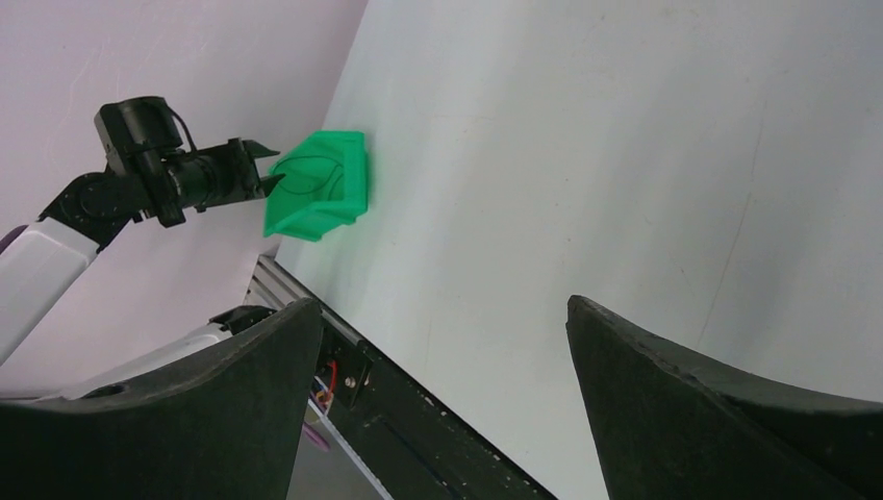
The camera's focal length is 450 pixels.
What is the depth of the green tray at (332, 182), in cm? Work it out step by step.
Actual span: about 16.6 cm
Edges: (316, 132), (316, 241)
Span in the image = 241 - 132 = 109 px
Depth = focal length * actual span / span in the image = 450 * 16.6 / 109 = 68.5 cm
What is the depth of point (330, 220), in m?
0.65
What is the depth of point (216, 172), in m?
0.53
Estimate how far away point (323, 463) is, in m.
0.59
